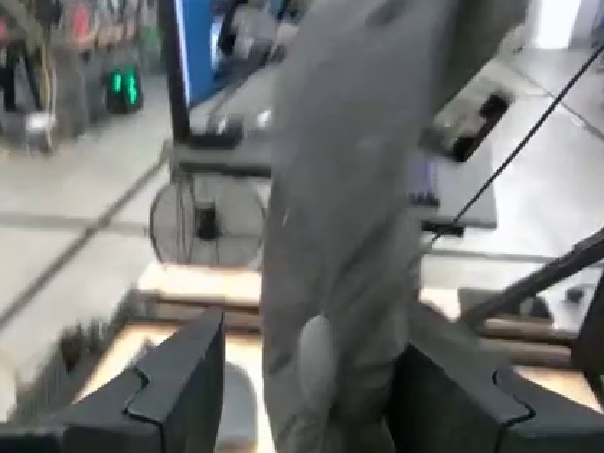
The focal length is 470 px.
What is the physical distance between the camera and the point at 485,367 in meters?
0.08

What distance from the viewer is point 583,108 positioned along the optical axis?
4776mm

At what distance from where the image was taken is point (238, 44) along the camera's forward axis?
12.01 inches

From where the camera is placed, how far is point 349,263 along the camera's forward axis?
82 millimetres

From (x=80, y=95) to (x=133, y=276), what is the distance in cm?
278.6

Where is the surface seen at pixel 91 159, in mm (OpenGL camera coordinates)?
(-1825, 582, -3884)

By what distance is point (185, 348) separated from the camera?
3.14 inches

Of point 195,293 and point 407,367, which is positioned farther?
point 195,293

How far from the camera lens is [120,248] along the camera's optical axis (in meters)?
2.65

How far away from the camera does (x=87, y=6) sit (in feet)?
14.07

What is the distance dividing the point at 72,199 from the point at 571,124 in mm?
4347

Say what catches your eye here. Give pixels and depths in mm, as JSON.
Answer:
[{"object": "grey cloth", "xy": [342, 266], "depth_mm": 82}]

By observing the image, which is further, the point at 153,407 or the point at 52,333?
the point at 52,333

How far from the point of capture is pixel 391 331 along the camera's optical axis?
0.08 m

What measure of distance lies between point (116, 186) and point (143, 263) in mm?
1142

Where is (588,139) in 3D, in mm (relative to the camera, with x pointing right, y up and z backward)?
(2382, 725, -4183)

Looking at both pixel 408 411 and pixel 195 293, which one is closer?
pixel 408 411

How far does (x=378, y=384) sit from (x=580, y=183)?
3825 millimetres
